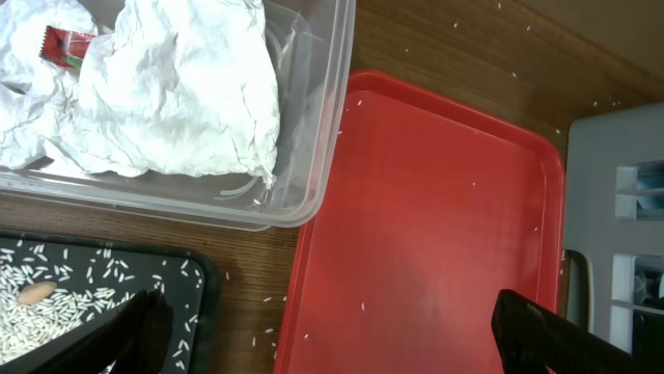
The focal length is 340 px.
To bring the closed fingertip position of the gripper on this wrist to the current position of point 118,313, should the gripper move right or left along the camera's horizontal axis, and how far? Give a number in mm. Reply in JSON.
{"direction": "left", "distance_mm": 48}

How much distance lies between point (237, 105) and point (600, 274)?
15.65 inches

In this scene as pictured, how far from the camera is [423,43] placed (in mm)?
346

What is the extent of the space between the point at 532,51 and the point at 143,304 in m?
0.477

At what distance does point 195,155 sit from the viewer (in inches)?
9.28

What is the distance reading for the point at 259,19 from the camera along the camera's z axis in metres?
0.248

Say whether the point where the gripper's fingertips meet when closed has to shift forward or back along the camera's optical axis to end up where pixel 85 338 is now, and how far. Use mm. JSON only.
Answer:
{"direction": "back", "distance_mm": 30}

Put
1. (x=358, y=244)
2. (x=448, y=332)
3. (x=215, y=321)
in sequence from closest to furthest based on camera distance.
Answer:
(x=215, y=321) < (x=358, y=244) < (x=448, y=332)

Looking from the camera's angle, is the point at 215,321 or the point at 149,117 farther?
the point at 215,321

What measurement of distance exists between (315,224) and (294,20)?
0.576 feet

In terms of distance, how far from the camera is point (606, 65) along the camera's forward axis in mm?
461

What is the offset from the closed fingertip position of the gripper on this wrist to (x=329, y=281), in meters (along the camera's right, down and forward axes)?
(-0.002, 0.044, 0.188)

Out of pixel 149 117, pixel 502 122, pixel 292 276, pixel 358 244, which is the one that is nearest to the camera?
pixel 149 117

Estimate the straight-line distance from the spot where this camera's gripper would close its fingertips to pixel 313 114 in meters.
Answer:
0.135

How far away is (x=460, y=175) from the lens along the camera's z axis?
0.344 metres

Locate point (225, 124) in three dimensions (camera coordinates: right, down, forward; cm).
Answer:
(-7.7, -4.6, 24.1)

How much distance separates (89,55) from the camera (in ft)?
0.670

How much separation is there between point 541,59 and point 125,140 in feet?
1.492

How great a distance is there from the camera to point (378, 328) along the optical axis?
0.295 m

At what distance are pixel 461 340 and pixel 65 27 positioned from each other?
40.1 centimetres

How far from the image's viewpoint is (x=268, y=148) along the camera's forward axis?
24.6 centimetres

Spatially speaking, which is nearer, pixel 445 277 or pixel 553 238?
pixel 445 277

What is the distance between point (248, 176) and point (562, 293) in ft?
1.221

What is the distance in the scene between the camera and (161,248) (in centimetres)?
24.1

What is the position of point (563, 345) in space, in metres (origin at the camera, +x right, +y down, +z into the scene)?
(0.046, 0.031, 0.066)

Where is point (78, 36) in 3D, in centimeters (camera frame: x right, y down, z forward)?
(-16.0, -9.5, 20.9)

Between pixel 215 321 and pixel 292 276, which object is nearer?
pixel 215 321
